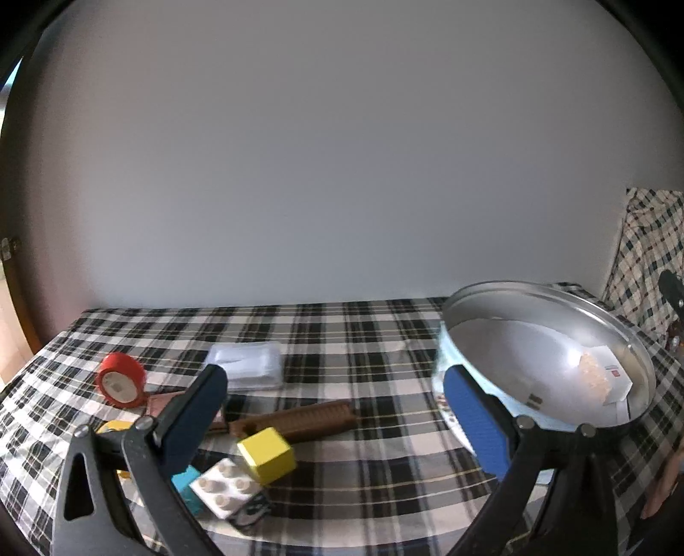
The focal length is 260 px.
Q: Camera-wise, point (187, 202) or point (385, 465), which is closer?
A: point (385, 465)
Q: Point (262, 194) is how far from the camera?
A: 34.7 cm
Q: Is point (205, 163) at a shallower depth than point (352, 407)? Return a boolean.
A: false
